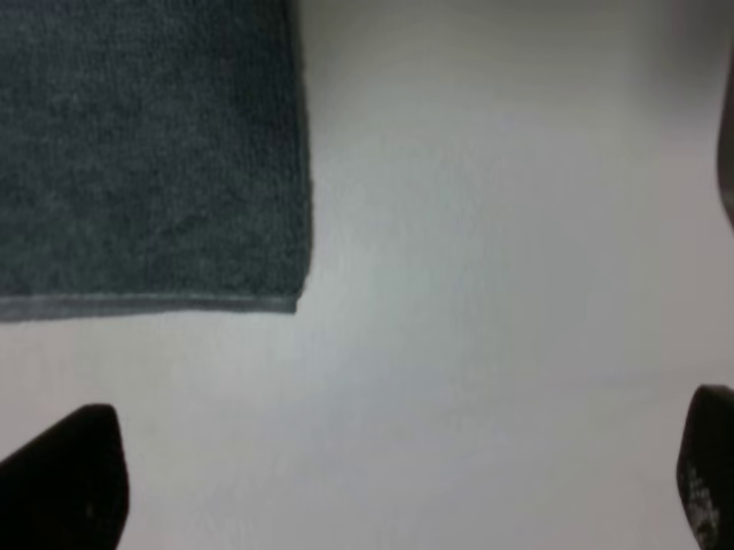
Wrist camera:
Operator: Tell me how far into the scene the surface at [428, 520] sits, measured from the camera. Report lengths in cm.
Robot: 24.0 centimeters
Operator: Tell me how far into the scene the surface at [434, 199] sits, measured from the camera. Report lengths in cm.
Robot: 19.6 centimeters
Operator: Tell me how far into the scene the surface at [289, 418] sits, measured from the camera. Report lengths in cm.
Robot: 22.4 centimeters
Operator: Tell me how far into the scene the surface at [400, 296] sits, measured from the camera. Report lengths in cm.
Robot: 20.8 centimeters
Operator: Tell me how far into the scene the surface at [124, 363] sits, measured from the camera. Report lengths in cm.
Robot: 21.7 centimeters
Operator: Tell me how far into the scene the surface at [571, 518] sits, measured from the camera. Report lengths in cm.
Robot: 24.3 centimeters
